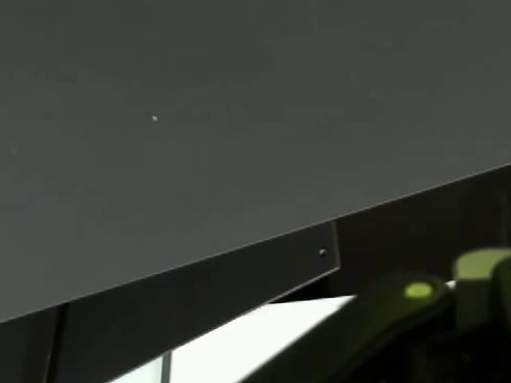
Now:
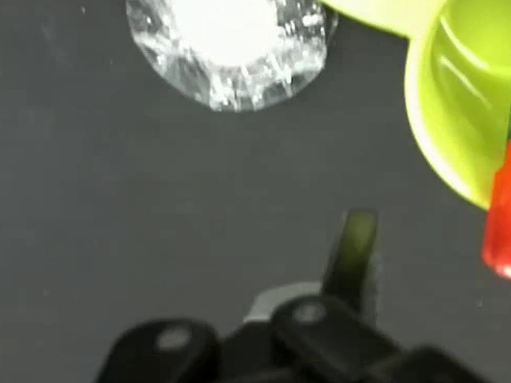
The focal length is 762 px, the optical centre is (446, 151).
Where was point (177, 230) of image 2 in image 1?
out of view
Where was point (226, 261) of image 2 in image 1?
[205, 4]
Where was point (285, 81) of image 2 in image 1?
out of view
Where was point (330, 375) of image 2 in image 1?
on the gripper
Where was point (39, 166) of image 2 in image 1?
out of view
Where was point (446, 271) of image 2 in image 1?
out of view
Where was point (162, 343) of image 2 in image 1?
on the gripper
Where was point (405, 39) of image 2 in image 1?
out of view
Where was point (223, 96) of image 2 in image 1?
out of view
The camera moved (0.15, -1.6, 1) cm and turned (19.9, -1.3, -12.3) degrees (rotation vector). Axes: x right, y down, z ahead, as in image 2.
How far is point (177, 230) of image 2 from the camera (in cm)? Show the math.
Same point in image 1: out of view, so can't triangulate
Depth by eye ≈ 34.1 cm
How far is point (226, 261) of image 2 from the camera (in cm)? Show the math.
Same point in image 1: (205, 4)
Lens distortion: small
Corrected for the turn = (205, 4) rotated by (-19.9, 1.3, 12.3) degrees = (236, 224)
Parallax in y = 224 - 261 = -37 px
Pixels from centre = 224 - 151 = 73 px
Depth = (focal length × move down - pixels from centre × move ahead) / parallax = (762 × (-1.6) - 73 × 1) / (-37) = (-1219.2 - 73) / (-37) = -1292.2 / (-37) = 34.9 cm
